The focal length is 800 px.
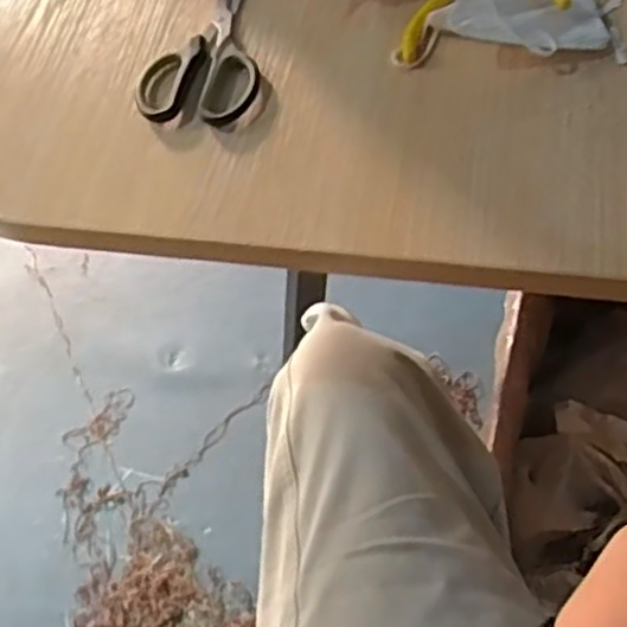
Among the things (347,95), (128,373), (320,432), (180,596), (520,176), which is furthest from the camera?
(128,373)

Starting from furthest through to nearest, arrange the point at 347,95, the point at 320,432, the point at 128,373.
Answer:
the point at 128,373 → the point at 320,432 → the point at 347,95

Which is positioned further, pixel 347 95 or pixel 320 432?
pixel 320 432

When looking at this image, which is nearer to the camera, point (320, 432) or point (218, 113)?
point (218, 113)

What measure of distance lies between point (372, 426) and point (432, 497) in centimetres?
6.8

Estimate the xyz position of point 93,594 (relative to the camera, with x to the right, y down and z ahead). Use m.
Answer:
(-0.301, 0.390, 1.166)

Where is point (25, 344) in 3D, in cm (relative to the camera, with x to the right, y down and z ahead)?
(-46.8, 5.0, 138.3)

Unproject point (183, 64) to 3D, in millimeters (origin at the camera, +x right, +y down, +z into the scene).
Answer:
(-84, -165, 538)

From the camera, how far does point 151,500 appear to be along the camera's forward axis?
1.219 meters

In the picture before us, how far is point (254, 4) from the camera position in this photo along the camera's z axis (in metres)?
0.561

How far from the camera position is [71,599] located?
1.170 meters

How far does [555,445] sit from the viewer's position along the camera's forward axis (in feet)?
3.010

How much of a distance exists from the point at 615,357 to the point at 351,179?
2.151ft

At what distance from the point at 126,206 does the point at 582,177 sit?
0.906 feet

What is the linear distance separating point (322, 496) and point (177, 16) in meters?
0.355

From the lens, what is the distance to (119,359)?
1335 mm

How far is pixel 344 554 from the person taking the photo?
54.8cm

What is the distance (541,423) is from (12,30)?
27.40 inches

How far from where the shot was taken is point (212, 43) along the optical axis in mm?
545

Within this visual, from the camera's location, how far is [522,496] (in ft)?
3.055

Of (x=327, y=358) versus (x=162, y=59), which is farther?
(x=327, y=358)

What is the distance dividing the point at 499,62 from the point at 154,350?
937 millimetres

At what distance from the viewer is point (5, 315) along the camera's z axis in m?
1.423
